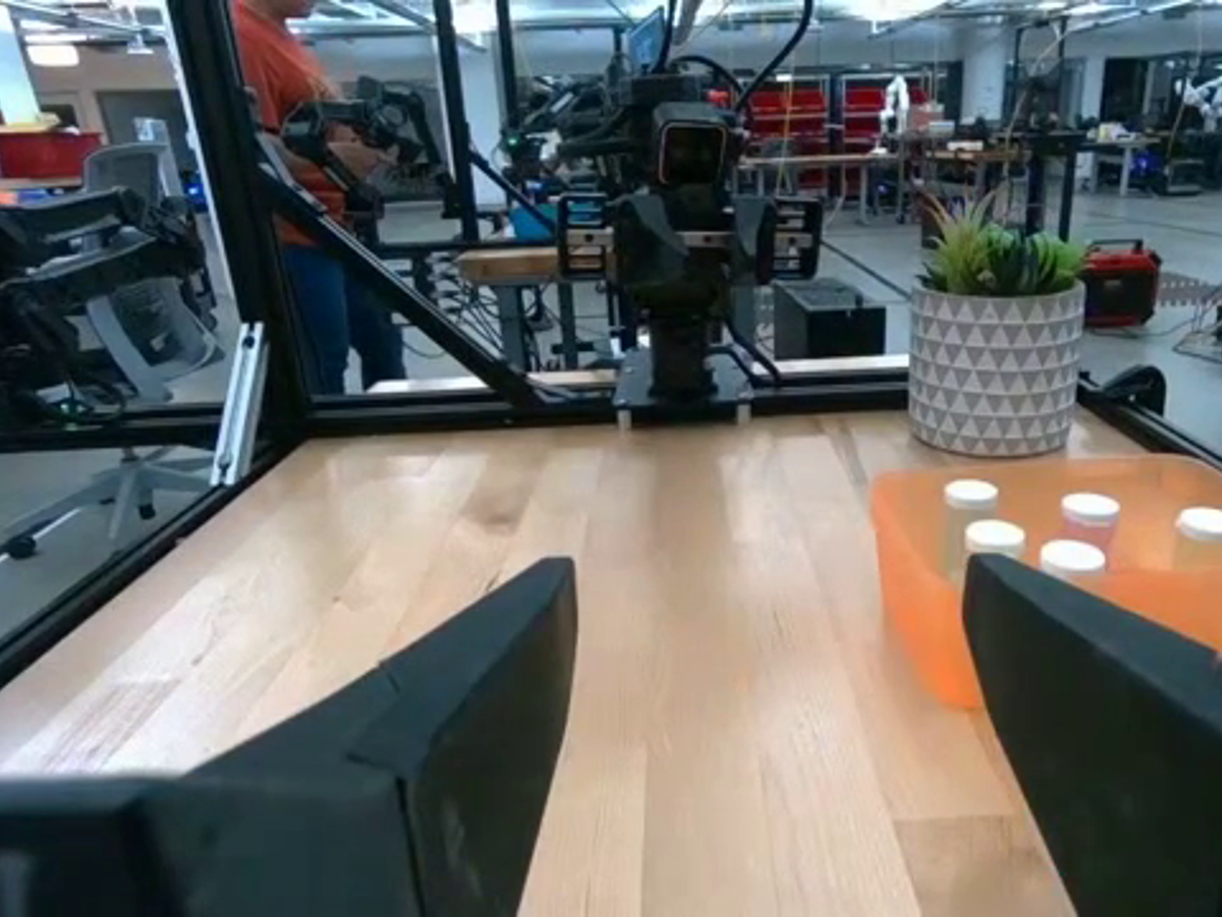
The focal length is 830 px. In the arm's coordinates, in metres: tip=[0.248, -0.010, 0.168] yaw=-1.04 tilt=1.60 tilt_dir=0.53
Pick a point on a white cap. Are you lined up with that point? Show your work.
White cap: at (1073, 559)
Spot straight below the gripper: below the image
Gap right in the image ≈ 0.149 m
Gap up in the image ≈ 0.240 m
Image right, in the arm's axes = (cos(yaw), sin(yaw)) = (cos(-1.04), sin(-1.04)) = (0.506, -0.862)
Image up, in the arm's axes = (-sin(yaw), cos(yaw)) = (0.862, 0.506)
Move = gap right × image right + gap up × image up = 0.149 × (0.506, -0.862) + 0.240 × (0.862, 0.506) = (0.282, -0.007) m
New position = tip + move = (0.248, -0.010) + (0.282, -0.007) = (0.530, -0.017) m
Length of the move = √(0.282² + (-0.007)²) = 0.282 m
Lined up (within 0.02 m)? 0.282 ≥ 0.02, so no
